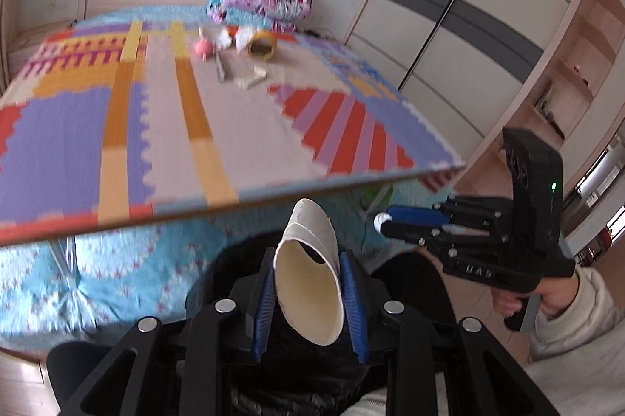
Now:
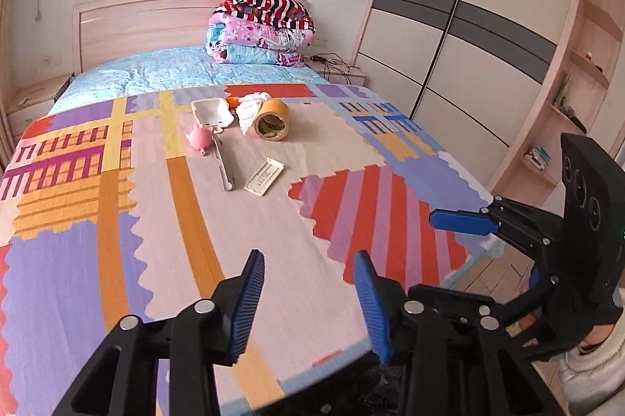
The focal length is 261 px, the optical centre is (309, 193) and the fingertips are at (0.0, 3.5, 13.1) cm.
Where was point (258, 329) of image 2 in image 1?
[226, 156]
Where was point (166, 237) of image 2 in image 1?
[168, 102]
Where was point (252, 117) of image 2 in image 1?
[247, 40]
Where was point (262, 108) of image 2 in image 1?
[256, 35]
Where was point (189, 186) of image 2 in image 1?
[191, 75]
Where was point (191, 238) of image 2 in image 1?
[188, 104]
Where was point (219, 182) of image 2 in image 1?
[214, 77]
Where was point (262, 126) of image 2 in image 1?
[253, 49]
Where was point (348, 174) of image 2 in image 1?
[317, 91]
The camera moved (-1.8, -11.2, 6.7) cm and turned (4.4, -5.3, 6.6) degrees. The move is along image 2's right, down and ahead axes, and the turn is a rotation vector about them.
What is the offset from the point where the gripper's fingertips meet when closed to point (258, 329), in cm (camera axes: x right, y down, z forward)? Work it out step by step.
Same point in image 1: (226, 156)
Lens distortion: too large to triangulate
Depth: about 17.7 cm
Right of the camera: about -3.9 cm
Down from the camera: about 10.4 cm
Offset = (right, down, depth) - fingertips = (-3.9, 10.4, 17.7) - (0.0, 3.5, 13.1) = (-3.9, 6.9, 4.6) cm
Would closing now pinch that exact spot? no
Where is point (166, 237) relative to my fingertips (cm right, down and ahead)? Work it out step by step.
Same point in image 1: (168, 102)
Lens distortion: too large to triangulate
Depth: about 21.2 cm
Right of the camera: about -13.1 cm
Down from the camera: about 4.1 cm
Offset = (right, down, depth) - fingertips = (-13.1, 4.1, 21.2) - (0.0, 3.5, 13.1) = (-13.1, 0.6, 8.1) cm
Would closing now pinch that exact spot? no
